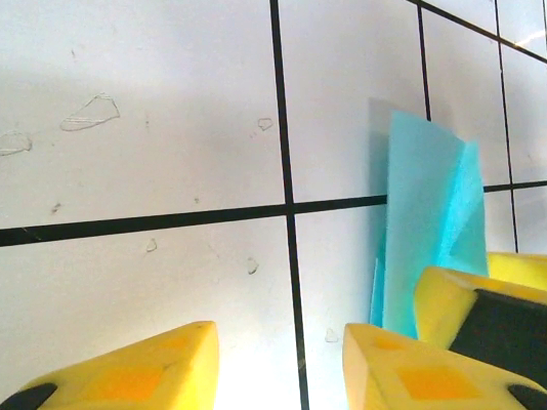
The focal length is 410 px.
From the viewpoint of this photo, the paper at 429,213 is 0.197 m away.
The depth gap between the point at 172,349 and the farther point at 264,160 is 0.061 m.
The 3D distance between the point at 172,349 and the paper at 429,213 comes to 0.155 m.
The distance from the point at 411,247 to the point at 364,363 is 0.121 m.
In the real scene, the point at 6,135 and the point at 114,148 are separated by 0.024 m, point to point.
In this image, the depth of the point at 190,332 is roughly 0.084 m.
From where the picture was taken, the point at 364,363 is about 0.076 m away.
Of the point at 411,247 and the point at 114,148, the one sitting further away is the point at 411,247.
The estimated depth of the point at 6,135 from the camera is 0.091 m.
